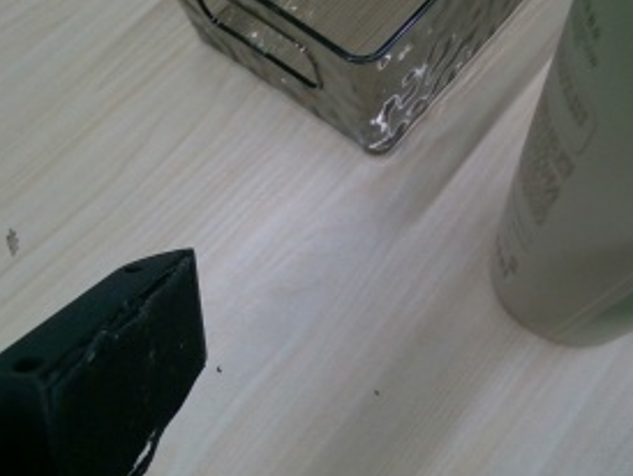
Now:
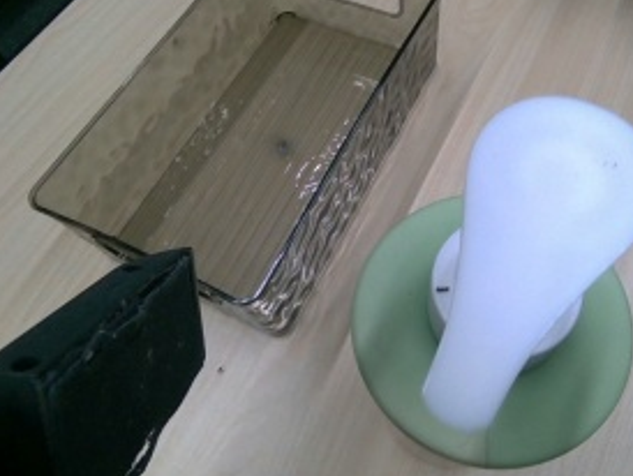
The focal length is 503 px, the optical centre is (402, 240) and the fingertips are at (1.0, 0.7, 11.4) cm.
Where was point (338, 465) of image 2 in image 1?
[421, 309]
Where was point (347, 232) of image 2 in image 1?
[478, 58]
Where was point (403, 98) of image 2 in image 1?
out of view
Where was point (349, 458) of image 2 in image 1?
[436, 304]
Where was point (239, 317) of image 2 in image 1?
[335, 122]
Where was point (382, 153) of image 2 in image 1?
out of view
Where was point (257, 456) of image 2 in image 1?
[326, 278]
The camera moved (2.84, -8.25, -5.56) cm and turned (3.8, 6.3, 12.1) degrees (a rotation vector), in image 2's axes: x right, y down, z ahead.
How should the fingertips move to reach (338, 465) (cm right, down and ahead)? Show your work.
In image 1: (421, 309)
Lens distortion: small
With the camera's turn undone = (421, 309) rotated by (-3.8, -6.3, -12.1) degrees = (384, 343)
Disparity in y = 343 − 465 = -122 px
Pixels from centre = 343 − 240 = 103 px
Depth = (focal length × move down − pixels from centre × move ahead) ÷ disparity = (503 × (-8.25) − 103 × (-5.56)) ÷ (-122) = (-4149.75 − (-572.68)) ÷ (-122) = -3577.07 ÷ (-122) = 29.3 cm
Right of the camera = (x − centre x) × depth ÷ focal length = (338 − 402) × 29.3 ÷ 503 = -3.7 cm
Down from the camera = (y − centre y) × depth ÷ focal length = (465 − 240) × 29.3 ÷ 503 = 13.1 cm
Offset = (right, down, depth) − fingertips = (-3.7, 13.1, 29.3) − (1.0, 0.7, 11.4) = (-4.7, 12.4, 17.9) cm
Is that point where the fingertips would close? no
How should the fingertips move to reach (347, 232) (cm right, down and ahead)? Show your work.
In image 1: (478, 58)
Lens distortion: small
With the camera's turn undone = (478, 58) rotated by (-3.8, -6.3, -12.1) degrees = (386, 90)
Disparity in y = 90 − 232 = -142 px
Pixels from centre = 90 − 240 = -150 px
Depth = (focal length × move down − pixels from centre × move ahead) ÷ disparity = (503 × (-8.25) − (-150) × (-5.56)) ÷ (-142) = (-4149.75 − 834) ÷ (-142) = -4983.75 ÷ (-142) = 35.1 cm
Right of the camera = (x − centre x) × depth ÷ focal length = (347 − 402) × 35.1 ÷ 503 = -3.8 cm
Down from the camera = (y − centre y) × depth ÷ focal length = (232 − 240) × 35.1 ÷ 503 = -0.6 cm
Offset = (right, down, depth) − fingertips = (-3.8, -0.6, 35.1) − (1.0, 0.7, 11.4) = (-4.8, -1.3, 23.7) cm
Is that point where the fingertips would close? no
